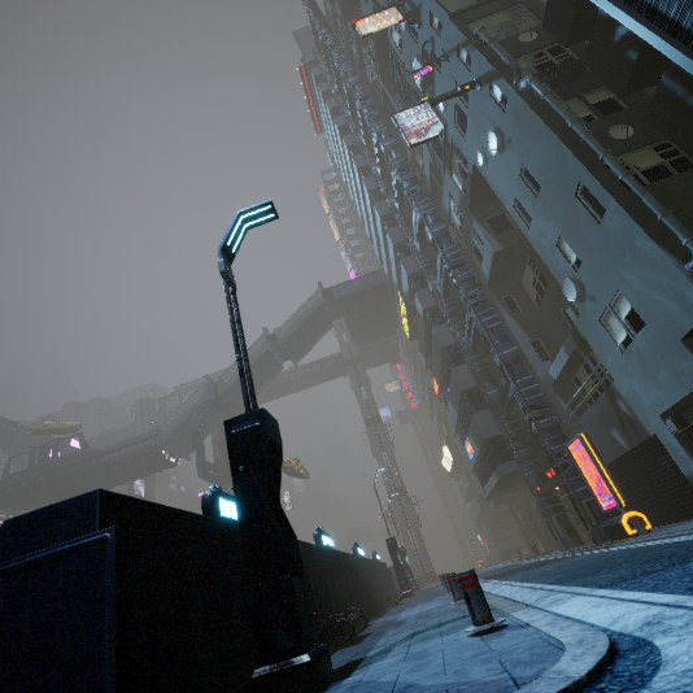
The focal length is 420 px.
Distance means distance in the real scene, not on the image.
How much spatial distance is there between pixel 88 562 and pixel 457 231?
25.5 meters

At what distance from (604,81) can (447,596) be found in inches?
640

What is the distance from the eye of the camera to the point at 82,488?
3756cm

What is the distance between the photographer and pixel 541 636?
343 centimetres

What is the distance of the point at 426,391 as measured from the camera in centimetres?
5465

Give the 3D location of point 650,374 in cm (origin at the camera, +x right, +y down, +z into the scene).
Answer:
(892, 84, 1248)

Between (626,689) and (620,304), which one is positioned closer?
(626,689)

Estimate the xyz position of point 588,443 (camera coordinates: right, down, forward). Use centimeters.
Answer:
(816, 329, 1420)

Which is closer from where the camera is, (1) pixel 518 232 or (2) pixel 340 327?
(1) pixel 518 232

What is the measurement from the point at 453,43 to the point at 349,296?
24.7 metres

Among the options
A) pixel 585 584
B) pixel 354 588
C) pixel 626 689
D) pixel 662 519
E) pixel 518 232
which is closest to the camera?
pixel 626 689

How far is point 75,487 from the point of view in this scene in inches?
1478

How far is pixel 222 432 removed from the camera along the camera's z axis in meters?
41.8

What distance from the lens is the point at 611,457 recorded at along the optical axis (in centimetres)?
1616

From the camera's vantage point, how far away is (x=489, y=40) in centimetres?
1526

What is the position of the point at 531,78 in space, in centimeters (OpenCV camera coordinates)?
(582, -844, 1367)

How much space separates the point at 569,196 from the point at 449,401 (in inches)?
687

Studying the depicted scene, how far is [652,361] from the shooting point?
12247mm

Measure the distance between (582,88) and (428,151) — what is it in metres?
11.7

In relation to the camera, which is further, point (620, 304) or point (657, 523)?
point (657, 523)

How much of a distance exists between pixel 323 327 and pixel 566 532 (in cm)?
3038

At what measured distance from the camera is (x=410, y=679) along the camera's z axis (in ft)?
10.8

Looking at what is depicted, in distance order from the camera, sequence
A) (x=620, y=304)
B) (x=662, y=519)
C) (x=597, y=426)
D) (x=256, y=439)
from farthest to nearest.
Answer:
1. (x=597, y=426)
2. (x=662, y=519)
3. (x=620, y=304)
4. (x=256, y=439)
